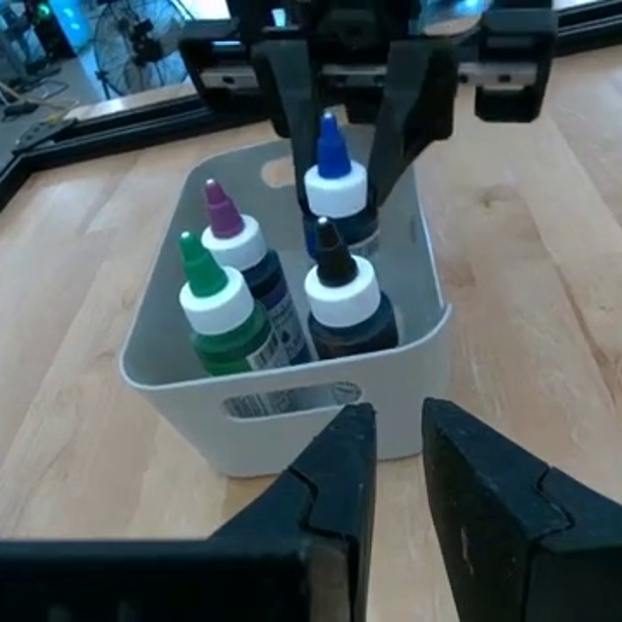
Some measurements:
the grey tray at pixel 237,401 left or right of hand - Left.
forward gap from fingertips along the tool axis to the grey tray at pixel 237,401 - 4.1 inches.
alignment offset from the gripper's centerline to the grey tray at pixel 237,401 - Left 2.1 inches, then down 2.1 inches.
